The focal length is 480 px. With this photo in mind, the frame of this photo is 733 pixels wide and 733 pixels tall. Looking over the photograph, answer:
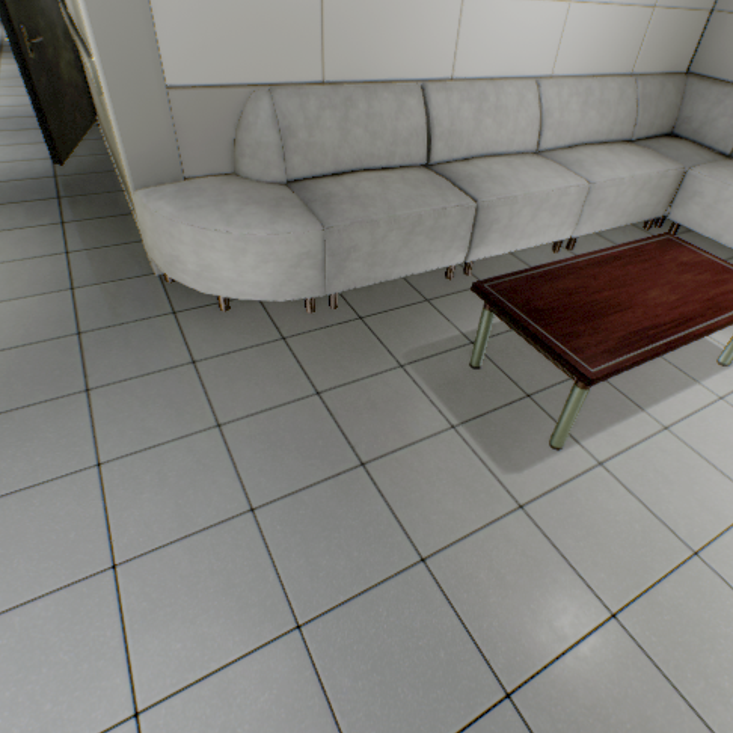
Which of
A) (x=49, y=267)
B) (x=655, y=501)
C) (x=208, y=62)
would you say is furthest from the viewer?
(x=49, y=267)

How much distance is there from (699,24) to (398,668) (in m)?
5.65

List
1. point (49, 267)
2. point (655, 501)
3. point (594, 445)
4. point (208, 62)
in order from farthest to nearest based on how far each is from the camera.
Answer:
point (49, 267) > point (208, 62) > point (594, 445) > point (655, 501)

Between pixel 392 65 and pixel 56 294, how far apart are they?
2.59 meters

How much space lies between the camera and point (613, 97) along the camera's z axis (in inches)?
155

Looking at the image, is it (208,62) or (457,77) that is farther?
(457,77)

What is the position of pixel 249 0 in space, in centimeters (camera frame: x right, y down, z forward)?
(-62, -198, 260)

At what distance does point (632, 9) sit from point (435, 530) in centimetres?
441

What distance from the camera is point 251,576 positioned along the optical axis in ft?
5.91

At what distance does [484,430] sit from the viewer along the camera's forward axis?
7.74 feet

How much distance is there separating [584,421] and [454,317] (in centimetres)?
104

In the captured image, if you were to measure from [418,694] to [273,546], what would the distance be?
2.33ft

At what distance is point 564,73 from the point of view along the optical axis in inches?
149

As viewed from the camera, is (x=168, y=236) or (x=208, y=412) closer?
(x=208, y=412)

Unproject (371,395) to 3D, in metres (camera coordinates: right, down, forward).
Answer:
(0.04, 0.15, 2.51)

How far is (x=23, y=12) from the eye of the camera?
4022 mm

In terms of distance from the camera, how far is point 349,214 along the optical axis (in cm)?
275

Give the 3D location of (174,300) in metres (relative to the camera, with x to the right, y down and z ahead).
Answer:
(-1.18, -0.41, 3.07)

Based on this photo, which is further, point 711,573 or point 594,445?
point 594,445

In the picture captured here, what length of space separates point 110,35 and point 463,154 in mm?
2249

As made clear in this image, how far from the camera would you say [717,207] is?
3.73m

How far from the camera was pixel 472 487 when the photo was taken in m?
2.11

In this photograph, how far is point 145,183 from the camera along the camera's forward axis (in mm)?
2904
